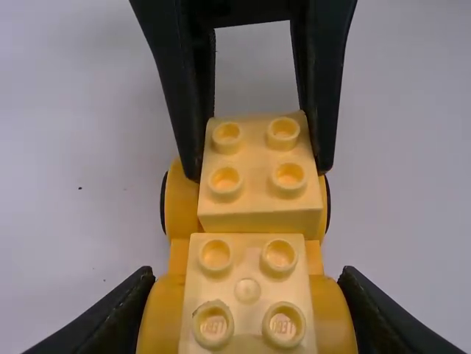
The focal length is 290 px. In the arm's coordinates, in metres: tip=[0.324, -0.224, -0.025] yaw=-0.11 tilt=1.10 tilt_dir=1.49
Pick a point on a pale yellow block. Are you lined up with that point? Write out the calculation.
Pale yellow block: at (249, 285)
Going straight down, the gripper lands at: (243, 284)
Gap right in the picture ≈ 0.003 m
Gap up in the picture ≈ -0.008 m
Picture right, in the arm's axes = (cos(yaw), sin(yaw)) = (cos(-0.11), sin(-0.11)) = (0.994, -0.110)
Picture up, in the arm's axes = (-sin(yaw), cos(yaw)) = (0.110, 0.994)
Move = gap right · picture right + gap up · picture up = 0.003 · (0.994, -0.110) + (-0.008) · (0.110, 0.994) = (0.002, -0.008) m
New position = tip + move = (0.324, -0.224) + (0.002, -0.008) = (0.326, -0.232) m
Length of the move = √(0.002² + (-0.008)²) = 0.008 m
Lined up (within 0.02 m)? 0.008 < 0.02, so yes
